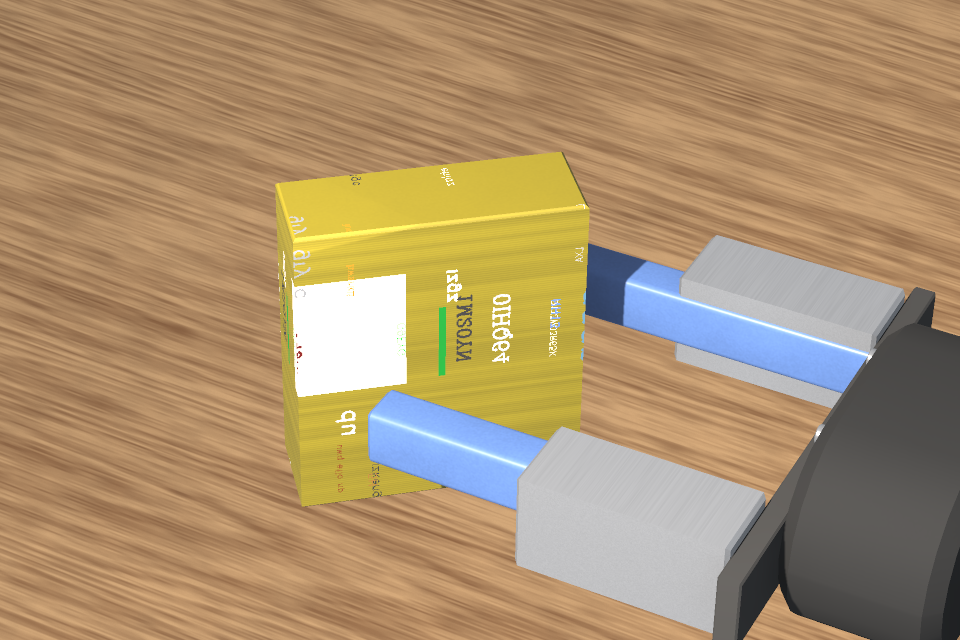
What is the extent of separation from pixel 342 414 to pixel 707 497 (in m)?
0.111

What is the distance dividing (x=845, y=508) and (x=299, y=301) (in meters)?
0.146

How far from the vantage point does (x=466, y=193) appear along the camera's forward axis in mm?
669

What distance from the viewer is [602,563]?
0.626 m

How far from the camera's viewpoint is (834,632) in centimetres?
195.0

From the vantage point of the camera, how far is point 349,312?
0.668 m

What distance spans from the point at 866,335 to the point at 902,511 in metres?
0.079

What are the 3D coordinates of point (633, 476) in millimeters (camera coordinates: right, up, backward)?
(36, -36, -625)

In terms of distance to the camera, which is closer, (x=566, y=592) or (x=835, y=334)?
(x=835, y=334)

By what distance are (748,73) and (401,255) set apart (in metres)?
1.651

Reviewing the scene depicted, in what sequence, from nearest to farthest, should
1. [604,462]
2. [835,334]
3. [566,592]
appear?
1. [604,462]
2. [835,334]
3. [566,592]

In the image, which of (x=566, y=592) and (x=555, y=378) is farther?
(x=566, y=592)

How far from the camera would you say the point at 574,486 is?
2.041ft

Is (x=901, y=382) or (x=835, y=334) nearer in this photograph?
(x=901, y=382)

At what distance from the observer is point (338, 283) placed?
662 mm

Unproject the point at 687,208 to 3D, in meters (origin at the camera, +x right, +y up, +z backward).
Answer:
(0.170, 0.091, -2.193)

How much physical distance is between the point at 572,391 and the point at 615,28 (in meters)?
1.643

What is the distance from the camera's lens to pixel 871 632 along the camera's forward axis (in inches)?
24.41

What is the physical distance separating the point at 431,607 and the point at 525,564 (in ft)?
4.401

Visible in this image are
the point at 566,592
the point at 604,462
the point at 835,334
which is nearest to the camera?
the point at 604,462

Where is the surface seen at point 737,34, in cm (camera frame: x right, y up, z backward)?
(22.2, 24.6, -230.9)

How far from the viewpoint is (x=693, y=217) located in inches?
86.13

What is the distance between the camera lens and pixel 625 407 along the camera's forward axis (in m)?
2.075
